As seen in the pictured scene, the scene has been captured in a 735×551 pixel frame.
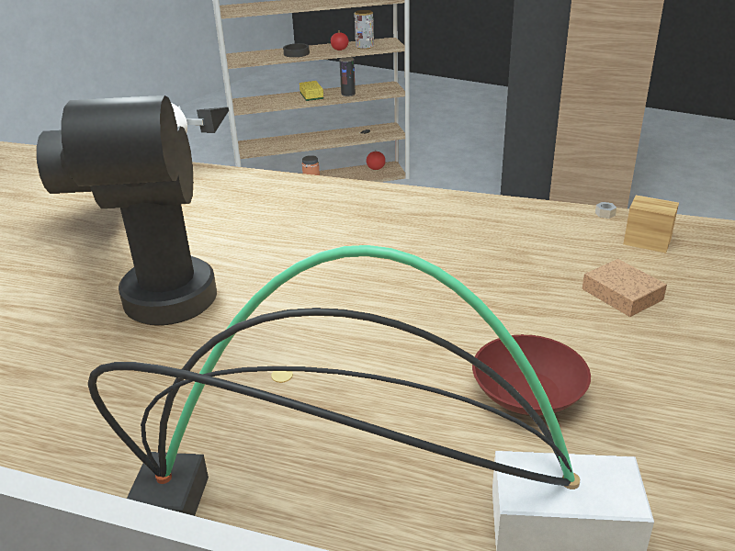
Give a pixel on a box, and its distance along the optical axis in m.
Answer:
(624, 286), 0.890 m

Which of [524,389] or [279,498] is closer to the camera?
[279,498]

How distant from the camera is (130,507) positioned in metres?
0.476

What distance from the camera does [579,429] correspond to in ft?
2.376

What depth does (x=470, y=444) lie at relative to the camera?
712mm

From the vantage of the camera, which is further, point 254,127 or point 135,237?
point 254,127

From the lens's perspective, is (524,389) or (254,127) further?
(254,127)

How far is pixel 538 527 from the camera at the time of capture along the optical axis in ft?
1.912

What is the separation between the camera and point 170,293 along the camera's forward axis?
89.1 cm

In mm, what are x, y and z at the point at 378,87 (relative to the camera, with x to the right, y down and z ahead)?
(43, -707, 2759)

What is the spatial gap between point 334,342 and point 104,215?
0.508 meters

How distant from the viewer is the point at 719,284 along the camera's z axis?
0.932 m

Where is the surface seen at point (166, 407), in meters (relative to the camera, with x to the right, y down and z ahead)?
(-0.159, 0.104, 0.579)

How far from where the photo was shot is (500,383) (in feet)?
1.929

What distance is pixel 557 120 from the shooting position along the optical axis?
2472 millimetres

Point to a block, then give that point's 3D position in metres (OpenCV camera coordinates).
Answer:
(650, 223), at (0.383, -0.070, 0.989)

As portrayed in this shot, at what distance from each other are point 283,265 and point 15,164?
0.647m

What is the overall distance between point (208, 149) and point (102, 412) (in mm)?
2729

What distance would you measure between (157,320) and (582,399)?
0.499 metres
